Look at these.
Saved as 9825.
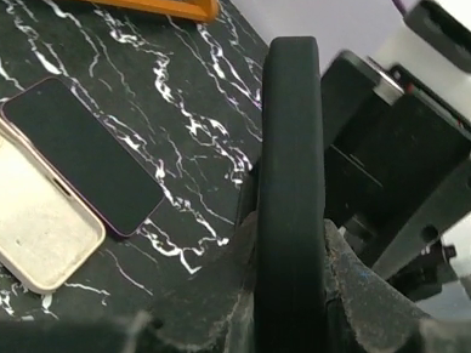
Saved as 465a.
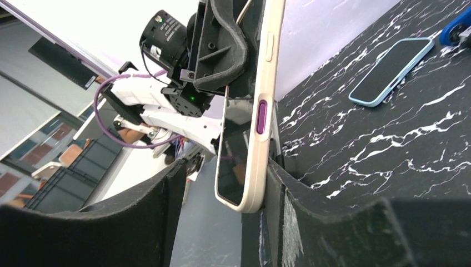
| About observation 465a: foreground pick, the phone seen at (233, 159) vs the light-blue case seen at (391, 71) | the phone |
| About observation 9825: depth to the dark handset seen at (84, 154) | 46.6 centimetres |
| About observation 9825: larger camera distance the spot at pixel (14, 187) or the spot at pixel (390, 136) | the spot at pixel (14, 187) |
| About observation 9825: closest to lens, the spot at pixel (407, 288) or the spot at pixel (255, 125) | the spot at pixel (407, 288) |
